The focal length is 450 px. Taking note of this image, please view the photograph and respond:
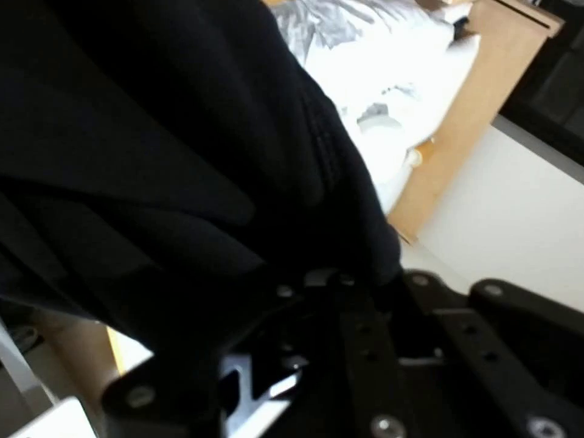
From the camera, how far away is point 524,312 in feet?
0.368

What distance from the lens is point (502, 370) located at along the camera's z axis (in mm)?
85

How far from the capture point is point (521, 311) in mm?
113

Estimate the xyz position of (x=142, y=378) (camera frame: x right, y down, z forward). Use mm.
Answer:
(-30, 32, 88)

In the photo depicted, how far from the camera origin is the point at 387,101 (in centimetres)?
221.9

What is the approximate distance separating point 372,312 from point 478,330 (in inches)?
0.90

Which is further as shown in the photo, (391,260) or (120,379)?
(391,260)

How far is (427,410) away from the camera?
0.275 ft

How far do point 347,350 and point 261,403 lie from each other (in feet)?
0.115

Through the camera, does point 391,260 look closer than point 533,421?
No

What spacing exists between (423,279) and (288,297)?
4.0 cm

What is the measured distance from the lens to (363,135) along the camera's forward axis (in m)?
2.088

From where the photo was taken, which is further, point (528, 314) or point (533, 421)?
point (528, 314)

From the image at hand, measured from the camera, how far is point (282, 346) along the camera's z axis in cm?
12.2

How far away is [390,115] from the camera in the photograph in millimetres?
2264

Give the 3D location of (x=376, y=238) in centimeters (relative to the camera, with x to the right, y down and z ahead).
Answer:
(2.6, 0.6, 13.6)

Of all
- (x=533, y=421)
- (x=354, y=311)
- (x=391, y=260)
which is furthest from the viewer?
(x=391, y=260)

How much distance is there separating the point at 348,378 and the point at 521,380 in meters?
0.031

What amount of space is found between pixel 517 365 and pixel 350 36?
5.909 ft

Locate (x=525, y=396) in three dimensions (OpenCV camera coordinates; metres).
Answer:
(0.039, 0.030, 0.076)

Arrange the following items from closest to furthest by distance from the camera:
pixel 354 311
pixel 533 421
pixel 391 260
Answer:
pixel 533 421 < pixel 354 311 < pixel 391 260

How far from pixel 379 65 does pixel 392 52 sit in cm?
8.2

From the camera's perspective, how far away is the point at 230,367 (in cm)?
9.7
